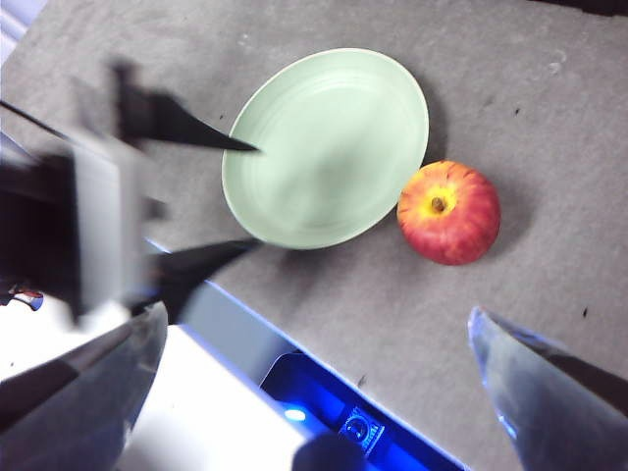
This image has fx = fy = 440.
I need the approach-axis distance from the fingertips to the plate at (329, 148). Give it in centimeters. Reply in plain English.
The plate at (329, 148) lies ahead of the gripper tips, along the gripper axis, by 30.9 centimeters.
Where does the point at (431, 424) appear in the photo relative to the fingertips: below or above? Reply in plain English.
In the photo, the point at (431, 424) is below the fingertips.
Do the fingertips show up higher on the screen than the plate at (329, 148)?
No.
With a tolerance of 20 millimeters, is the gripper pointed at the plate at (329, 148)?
Yes.
